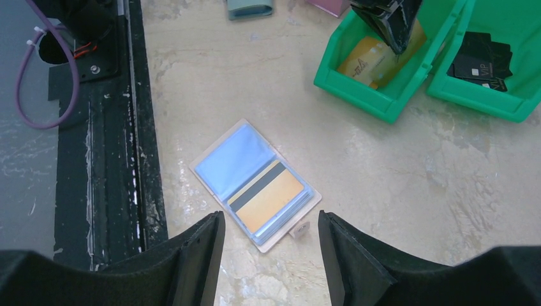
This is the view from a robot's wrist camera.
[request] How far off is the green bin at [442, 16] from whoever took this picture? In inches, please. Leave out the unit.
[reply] 15
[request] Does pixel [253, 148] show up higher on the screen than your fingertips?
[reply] yes
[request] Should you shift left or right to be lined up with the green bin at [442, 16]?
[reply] right
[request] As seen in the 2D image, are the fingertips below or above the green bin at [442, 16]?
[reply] below
